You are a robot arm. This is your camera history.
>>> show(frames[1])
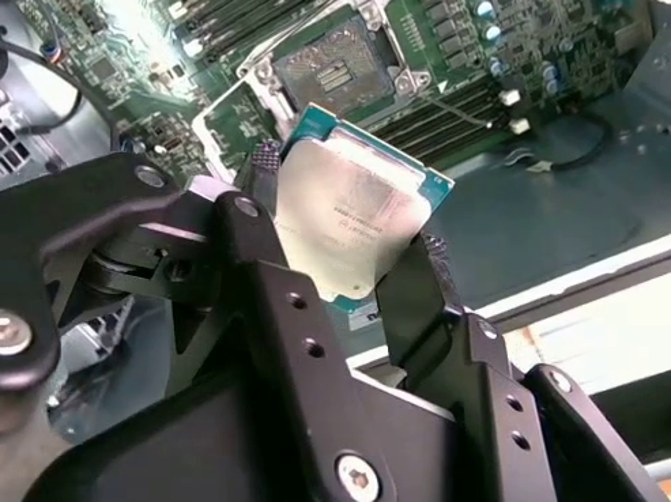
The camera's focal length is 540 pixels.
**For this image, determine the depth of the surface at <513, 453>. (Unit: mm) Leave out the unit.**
82

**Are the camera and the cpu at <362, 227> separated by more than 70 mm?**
yes

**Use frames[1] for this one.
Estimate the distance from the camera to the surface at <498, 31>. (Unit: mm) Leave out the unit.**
314

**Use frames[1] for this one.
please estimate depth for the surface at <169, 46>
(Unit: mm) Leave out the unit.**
317

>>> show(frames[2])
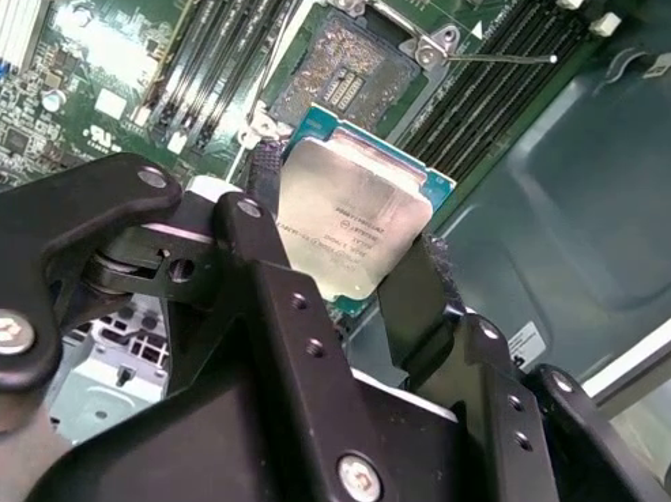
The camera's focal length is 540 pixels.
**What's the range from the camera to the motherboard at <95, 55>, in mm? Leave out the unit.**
251

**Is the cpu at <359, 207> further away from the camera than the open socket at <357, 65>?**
no

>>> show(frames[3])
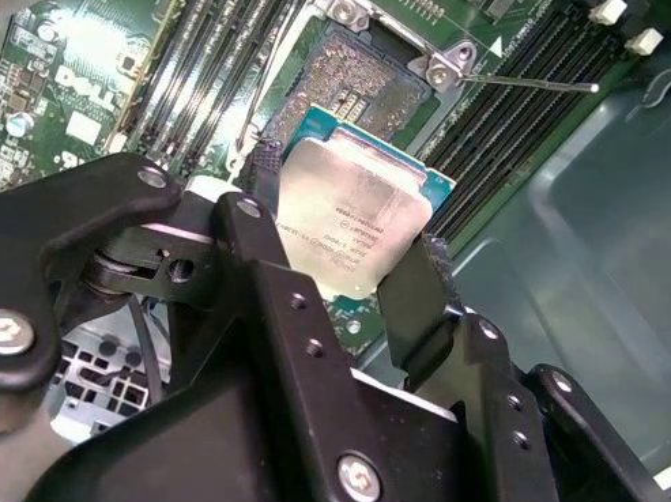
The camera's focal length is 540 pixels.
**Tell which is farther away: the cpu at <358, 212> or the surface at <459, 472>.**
cpu at <358, 212>

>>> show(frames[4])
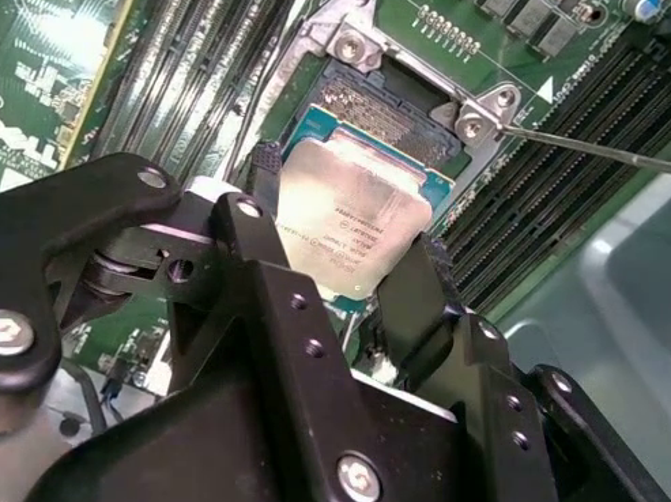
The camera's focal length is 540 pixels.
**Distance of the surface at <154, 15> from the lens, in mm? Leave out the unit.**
153

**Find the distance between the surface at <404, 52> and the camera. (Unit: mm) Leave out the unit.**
162

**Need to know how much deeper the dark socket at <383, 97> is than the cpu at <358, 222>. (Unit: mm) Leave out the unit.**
22

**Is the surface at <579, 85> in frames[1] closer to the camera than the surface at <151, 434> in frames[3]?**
no

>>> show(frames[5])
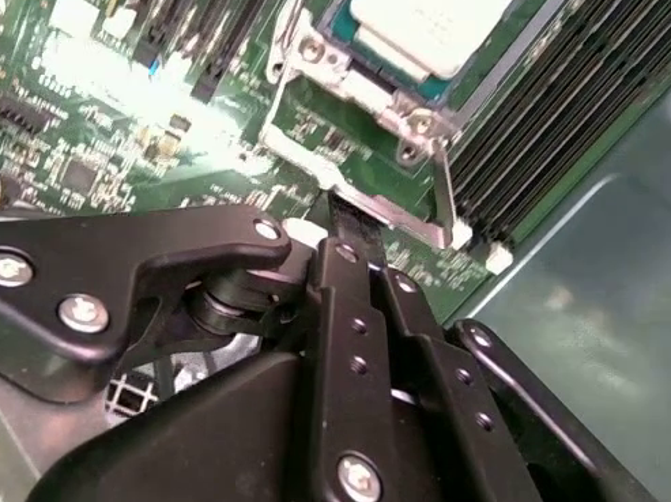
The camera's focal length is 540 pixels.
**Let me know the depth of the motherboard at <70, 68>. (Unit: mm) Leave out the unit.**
179

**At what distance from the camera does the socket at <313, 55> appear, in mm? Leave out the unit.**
178

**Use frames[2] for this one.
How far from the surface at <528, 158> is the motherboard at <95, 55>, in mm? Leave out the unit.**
217

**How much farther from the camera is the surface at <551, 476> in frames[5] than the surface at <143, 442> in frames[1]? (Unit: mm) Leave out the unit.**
41

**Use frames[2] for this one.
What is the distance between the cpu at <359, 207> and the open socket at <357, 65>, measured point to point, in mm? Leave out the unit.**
136

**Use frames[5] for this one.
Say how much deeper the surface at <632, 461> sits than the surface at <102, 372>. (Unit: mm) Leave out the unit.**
79

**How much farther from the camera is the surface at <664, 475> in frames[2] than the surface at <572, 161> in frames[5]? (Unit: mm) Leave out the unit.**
120

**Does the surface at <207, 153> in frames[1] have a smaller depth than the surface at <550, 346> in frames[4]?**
no

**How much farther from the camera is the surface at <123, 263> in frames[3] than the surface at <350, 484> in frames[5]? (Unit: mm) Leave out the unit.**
37

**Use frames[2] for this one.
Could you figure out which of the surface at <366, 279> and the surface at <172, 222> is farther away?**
surface at <366, 279>

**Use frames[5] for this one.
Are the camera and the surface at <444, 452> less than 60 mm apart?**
no

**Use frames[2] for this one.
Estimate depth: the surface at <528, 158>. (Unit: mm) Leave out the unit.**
276

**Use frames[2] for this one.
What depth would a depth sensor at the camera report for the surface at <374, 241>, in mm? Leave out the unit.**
151

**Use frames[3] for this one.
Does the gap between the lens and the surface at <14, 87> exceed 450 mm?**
no

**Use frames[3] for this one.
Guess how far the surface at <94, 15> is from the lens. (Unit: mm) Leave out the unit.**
209

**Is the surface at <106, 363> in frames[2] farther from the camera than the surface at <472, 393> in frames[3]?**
yes

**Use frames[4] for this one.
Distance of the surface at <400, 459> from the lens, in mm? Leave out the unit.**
78

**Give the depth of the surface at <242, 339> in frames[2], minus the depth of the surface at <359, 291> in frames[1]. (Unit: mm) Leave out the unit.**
-70

